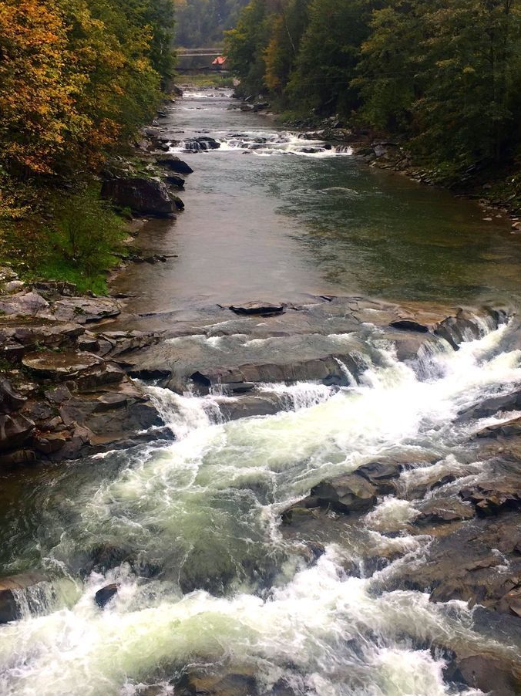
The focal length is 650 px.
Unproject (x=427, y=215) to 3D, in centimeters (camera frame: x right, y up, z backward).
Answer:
(896, 709, -3505)

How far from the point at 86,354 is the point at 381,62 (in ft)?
151

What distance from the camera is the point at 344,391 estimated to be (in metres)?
18.3

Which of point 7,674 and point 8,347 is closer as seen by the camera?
point 7,674

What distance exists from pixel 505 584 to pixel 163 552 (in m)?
6.18

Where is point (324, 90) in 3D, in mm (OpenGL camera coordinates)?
(7005, 27935, -71378)

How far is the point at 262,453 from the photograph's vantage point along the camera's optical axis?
15.5 metres

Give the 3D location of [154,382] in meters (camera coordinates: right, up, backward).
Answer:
(-2.88, -0.94, -17.77)

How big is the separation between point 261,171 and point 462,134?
13.5 metres

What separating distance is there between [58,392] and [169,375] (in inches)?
118

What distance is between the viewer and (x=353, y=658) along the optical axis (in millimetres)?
10218

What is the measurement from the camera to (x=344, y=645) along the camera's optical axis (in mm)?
10402

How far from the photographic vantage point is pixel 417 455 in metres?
15.0

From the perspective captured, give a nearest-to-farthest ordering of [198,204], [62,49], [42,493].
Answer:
[42,493] → [62,49] → [198,204]

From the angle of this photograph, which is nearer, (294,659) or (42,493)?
(294,659)

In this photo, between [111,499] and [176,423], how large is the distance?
319 centimetres

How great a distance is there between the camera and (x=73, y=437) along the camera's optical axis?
15.5m

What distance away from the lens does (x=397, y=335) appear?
20430 millimetres

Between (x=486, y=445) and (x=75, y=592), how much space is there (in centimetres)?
962

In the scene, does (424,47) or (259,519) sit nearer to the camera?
(259,519)

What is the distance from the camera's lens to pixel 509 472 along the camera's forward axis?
14.1m

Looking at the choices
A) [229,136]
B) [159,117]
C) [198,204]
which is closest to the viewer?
[198,204]

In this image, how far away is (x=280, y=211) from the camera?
35303 mm
